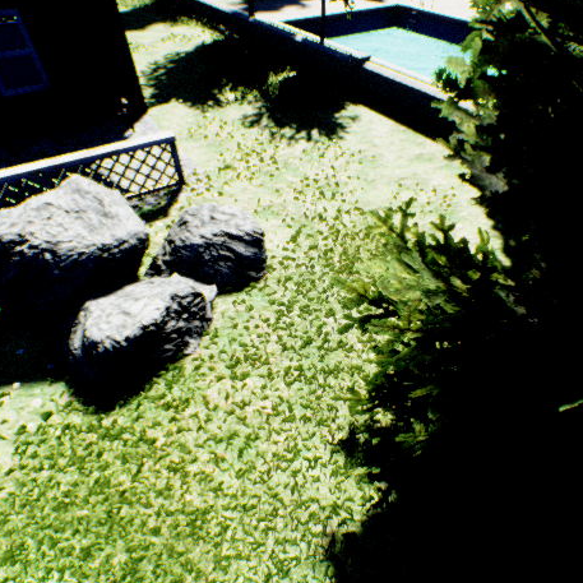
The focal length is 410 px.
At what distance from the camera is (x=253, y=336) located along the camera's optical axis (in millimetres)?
5707

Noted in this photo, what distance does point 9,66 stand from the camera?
1554 cm

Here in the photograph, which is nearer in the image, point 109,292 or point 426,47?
point 109,292

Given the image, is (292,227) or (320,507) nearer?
(320,507)

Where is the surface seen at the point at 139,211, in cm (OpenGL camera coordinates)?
(-291, 154, -821)

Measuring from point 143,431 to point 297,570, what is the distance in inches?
88.3

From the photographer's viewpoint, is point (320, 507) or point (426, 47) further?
point (426, 47)

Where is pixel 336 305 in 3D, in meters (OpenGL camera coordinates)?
(0.68, -0.22, -6.06)

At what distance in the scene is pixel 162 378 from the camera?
17.2ft

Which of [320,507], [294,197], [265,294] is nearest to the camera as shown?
[320,507]

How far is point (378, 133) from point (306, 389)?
7.85 m

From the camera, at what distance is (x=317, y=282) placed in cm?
645

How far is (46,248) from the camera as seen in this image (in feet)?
17.7

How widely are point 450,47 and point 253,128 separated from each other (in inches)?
602

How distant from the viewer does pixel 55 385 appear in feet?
17.3

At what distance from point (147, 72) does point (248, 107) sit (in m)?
5.10

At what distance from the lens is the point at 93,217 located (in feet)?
19.4

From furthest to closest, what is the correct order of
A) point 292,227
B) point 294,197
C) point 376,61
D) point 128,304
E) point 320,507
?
point 376,61 → point 294,197 → point 292,227 → point 128,304 → point 320,507

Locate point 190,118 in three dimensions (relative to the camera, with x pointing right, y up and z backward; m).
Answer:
(-2.71, 4.72, -11.60)

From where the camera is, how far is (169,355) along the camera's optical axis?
5339 mm

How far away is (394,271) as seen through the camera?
3709 millimetres

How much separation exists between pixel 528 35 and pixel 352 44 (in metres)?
23.2

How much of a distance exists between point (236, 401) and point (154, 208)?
4.88m
